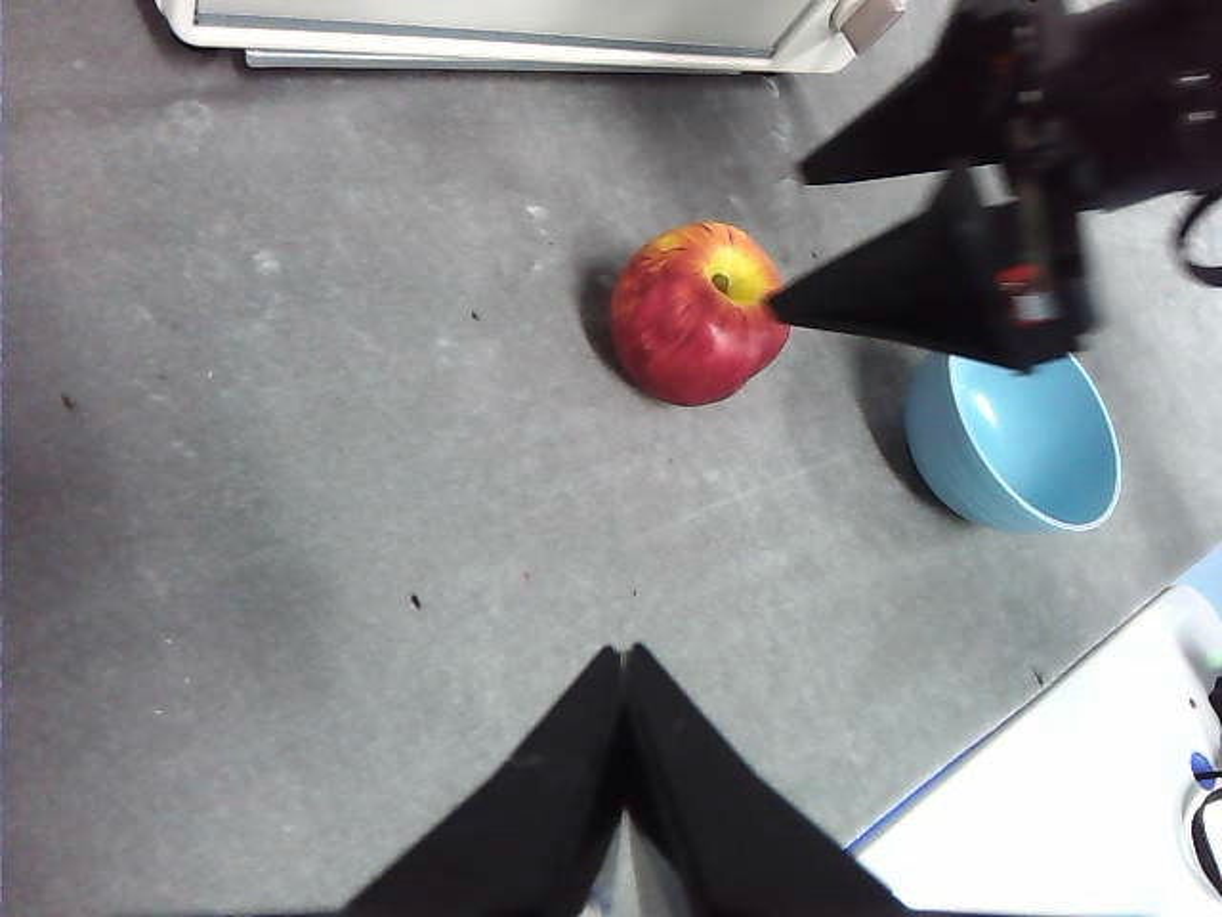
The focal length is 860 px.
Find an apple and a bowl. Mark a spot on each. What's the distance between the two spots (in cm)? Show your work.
Apple: at (697, 312), depth: about 35.3 cm
Bowl: at (1012, 446), depth: about 49.0 cm
Difference across the image: about 19.6 cm
Depth difference = 49.0 - 35.3 = 13.7 cm
Total distance = sqrt(difference across the image^2 + depth difference^2) = sqrt(19.6^2 + 13.7^2) = 23.9 cm
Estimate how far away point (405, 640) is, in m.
0.30
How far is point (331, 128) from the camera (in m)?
0.36
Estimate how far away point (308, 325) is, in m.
0.32
